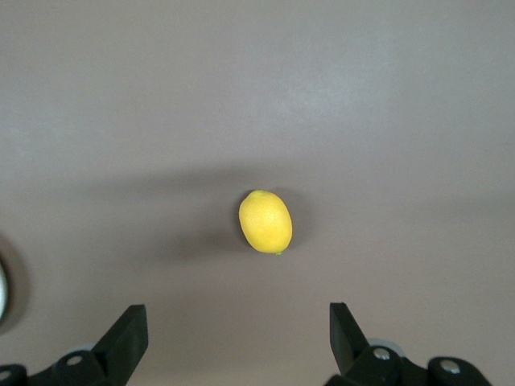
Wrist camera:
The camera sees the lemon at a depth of 38.7 cm.
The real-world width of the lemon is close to 6.8 cm.
